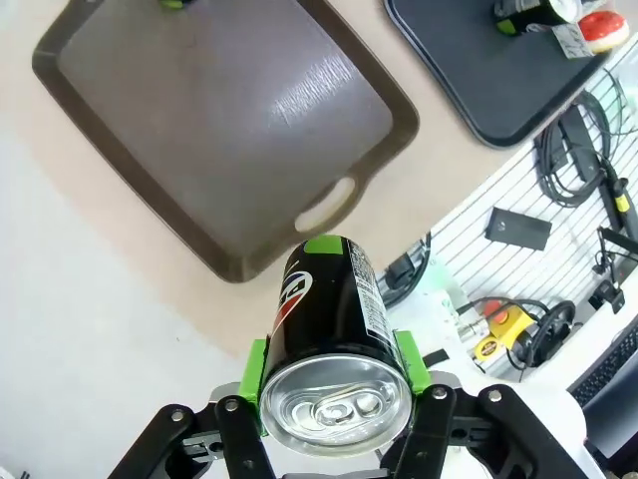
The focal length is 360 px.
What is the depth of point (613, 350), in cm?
68.7
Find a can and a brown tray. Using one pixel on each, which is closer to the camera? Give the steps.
Can: pixel (335, 398), depth ≈ 10.6 cm
Brown tray: pixel (231, 109), depth ≈ 36.1 cm
Comparison: 10.6 < 36.1
Answer: can
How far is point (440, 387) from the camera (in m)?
0.103
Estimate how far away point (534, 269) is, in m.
0.656
